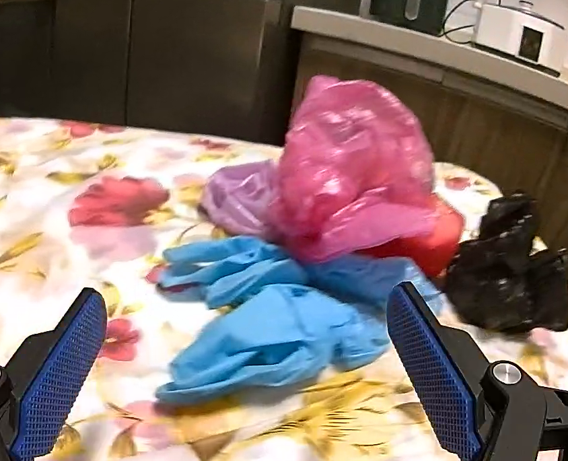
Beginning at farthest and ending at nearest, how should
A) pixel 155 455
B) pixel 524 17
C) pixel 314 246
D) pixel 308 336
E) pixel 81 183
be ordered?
pixel 524 17 → pixel 81 183 → pixel 314 246 → pixel 308 336 → pixel 155 455

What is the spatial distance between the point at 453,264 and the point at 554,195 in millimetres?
674

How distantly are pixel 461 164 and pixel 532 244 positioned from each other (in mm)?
645

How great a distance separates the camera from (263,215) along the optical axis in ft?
0.899

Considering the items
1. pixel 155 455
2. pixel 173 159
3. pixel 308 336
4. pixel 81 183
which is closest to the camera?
pixel 155 455

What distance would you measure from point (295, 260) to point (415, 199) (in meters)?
0.074

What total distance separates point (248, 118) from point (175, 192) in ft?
1.797

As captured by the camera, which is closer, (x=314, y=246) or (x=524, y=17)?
(x=314, y=246)

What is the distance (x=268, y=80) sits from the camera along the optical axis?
81.7 cm

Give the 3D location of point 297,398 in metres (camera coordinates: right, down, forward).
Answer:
(0.007, 0.077, 0.177)

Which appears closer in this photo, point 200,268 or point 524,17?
point 200,268

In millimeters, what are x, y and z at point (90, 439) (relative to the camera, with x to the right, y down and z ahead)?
(-75, 87, 137)

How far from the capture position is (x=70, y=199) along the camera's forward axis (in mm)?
269

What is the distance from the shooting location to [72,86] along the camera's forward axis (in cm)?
100.1

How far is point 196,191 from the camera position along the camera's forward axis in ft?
1.049

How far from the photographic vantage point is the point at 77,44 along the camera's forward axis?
3.054 feet

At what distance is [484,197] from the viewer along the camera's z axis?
1.467 ft

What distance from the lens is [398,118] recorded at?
229mm

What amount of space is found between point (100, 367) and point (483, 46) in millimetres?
1099

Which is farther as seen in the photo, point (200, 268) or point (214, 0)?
point (214, 0)

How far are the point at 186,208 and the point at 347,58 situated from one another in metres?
0.653

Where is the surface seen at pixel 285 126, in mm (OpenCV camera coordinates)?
(6, -247, 959)

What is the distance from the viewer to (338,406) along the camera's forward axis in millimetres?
177
